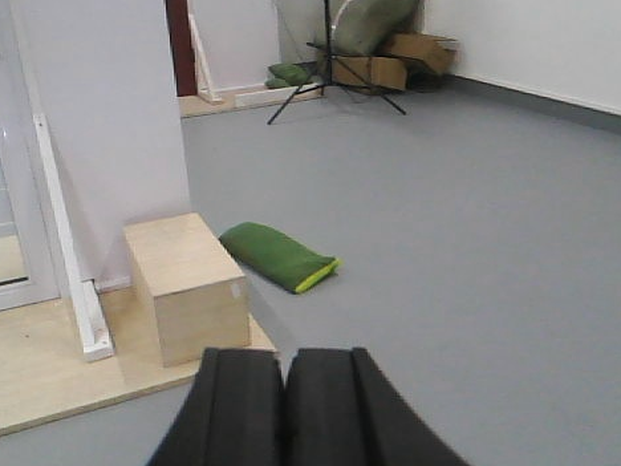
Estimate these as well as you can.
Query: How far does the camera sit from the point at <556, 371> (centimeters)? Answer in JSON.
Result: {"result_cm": 161.1}
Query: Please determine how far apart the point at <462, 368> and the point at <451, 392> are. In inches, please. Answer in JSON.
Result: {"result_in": 4.0}
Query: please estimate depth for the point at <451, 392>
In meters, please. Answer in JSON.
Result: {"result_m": 1.547}
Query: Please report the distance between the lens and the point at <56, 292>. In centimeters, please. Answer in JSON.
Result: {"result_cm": 195.2}
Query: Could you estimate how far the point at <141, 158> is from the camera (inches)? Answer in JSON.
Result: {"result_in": 75.5}
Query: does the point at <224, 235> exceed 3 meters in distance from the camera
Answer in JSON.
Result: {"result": false}
